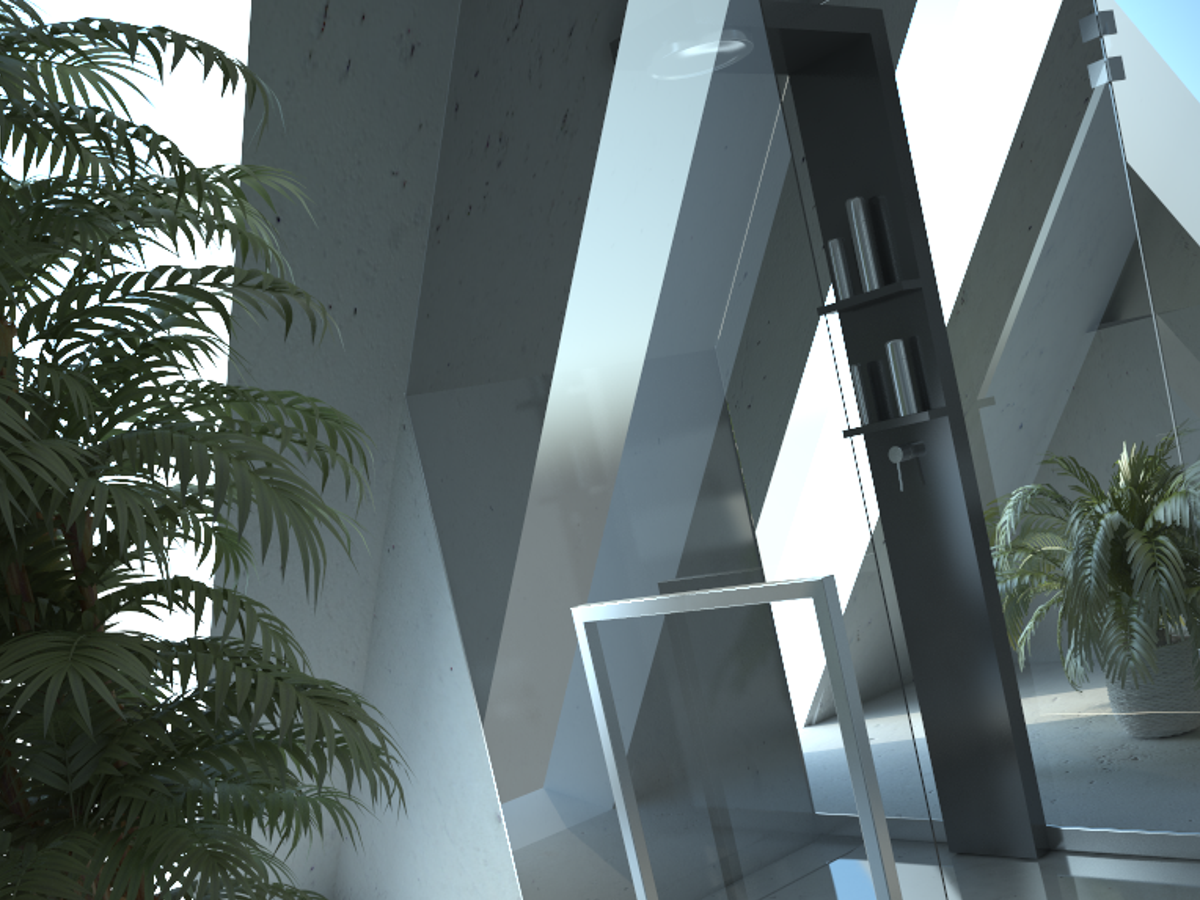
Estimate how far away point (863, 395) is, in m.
3.286
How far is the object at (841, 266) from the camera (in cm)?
325.8
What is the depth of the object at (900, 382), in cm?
320.2
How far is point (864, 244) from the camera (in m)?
3.172
